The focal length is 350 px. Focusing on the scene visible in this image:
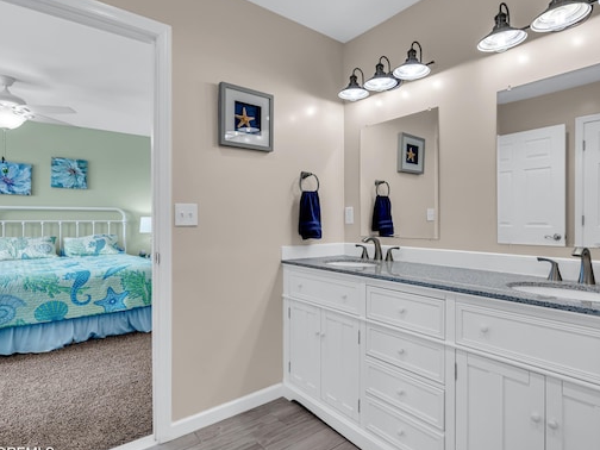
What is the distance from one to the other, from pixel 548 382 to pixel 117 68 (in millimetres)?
3673

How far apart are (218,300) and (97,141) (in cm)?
438

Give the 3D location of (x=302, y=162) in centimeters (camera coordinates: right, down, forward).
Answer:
(3, -44, 246)

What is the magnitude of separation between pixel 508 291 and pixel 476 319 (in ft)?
0.52

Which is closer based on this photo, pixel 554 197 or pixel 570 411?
pixel 570 411

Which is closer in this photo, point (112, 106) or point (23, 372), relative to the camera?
point (23, 372)

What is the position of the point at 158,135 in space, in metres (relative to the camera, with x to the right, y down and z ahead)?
(-0.74, -0.47, 1.89)

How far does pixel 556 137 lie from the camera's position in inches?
62.2

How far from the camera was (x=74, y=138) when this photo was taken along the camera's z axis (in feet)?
16.8

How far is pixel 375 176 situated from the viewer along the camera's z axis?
8.06 feet

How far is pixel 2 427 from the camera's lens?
209cm

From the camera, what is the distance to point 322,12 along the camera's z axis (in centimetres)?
229

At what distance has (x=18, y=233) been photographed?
4.81 metres

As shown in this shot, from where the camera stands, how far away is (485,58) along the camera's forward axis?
1824 millimetres

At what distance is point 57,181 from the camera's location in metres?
5.00

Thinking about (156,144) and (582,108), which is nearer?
(582,108)

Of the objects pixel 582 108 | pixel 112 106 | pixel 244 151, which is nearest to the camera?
pixel 582 108

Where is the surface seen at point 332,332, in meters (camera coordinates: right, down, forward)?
(0.19, 0.60, 1.95)

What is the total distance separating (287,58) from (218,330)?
5.91 ft

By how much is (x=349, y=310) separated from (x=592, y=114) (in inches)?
56.1

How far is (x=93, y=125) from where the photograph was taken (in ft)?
16.8

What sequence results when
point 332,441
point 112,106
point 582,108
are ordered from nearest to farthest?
point 582,108 → point 332,441 → point 112,106

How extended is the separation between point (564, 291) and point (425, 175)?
0.97m
